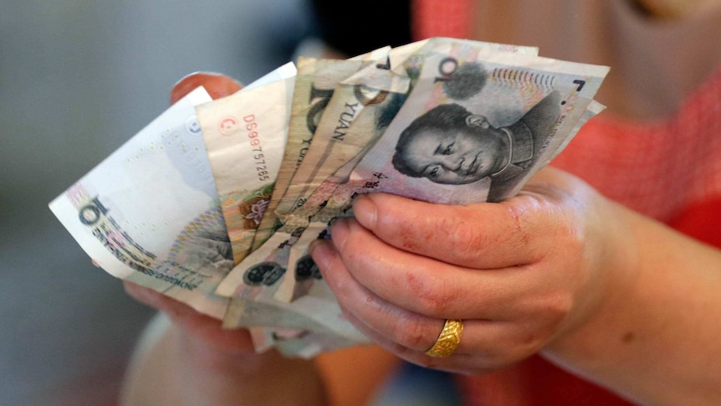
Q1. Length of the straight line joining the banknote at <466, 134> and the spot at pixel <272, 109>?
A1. Measured point to point, the banknote at <466, 134> and the spot at pixel <272, 109> are 7.6 cm apart.

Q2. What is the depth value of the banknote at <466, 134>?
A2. The z-distance from the camera to the banknote at <466, 134> is 30.3 cm.

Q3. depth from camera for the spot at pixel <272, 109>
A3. The camera's distance to the spot at pixel <272, 109> comes out to 28.8 cm.

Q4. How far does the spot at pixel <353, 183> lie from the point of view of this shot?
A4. The distance from the camera to the spot at pixel <353, 183> is 31.7 cm.

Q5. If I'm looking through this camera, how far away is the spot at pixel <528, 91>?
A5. The camera sees the spot at pixel <528, 91> at a depth of 29.3 cm.

